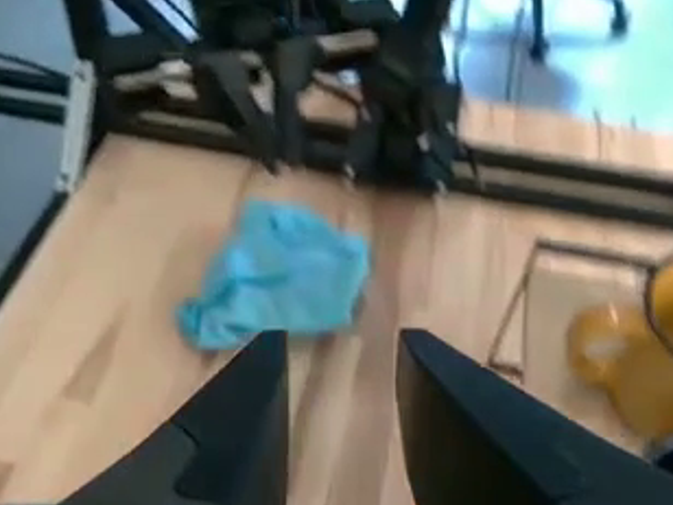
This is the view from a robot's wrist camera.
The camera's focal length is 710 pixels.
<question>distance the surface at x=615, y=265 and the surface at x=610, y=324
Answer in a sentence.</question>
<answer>The straight-line distance between the surface at x=615, y=265 and the surface at x=610, y=324 is 0.344 meters.</answer>
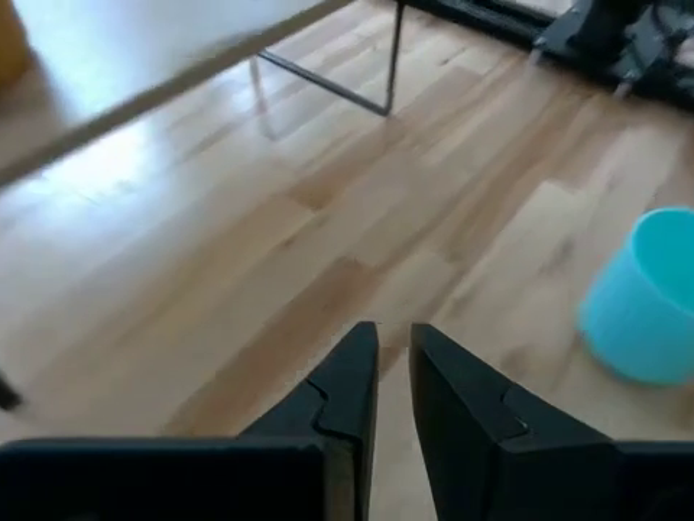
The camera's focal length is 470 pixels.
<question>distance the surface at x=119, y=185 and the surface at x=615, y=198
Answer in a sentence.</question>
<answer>The straight-line distance between the surface at x=119, y=185 and the surface at x=615, y=198 is 0.458 meters.</answer>
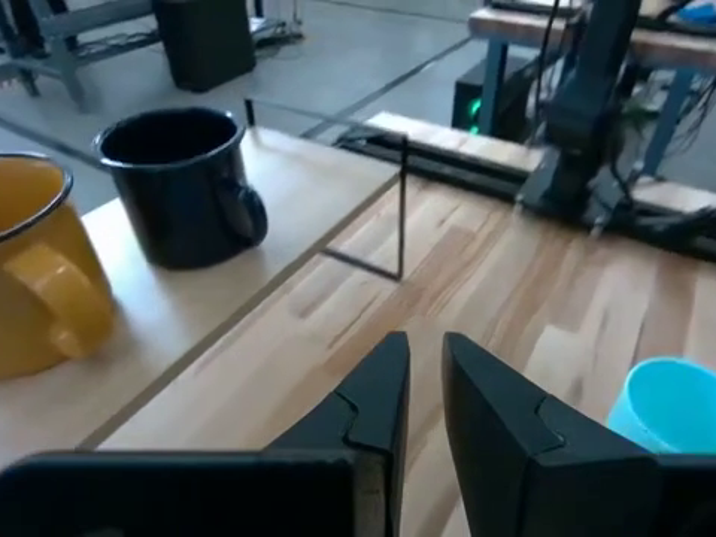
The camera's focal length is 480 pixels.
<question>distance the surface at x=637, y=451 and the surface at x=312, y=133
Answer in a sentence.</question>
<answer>The straight-line distance between the surface at x=637, y=451 and the surface at x=312, y=133 is 3.047 meters.</answer>
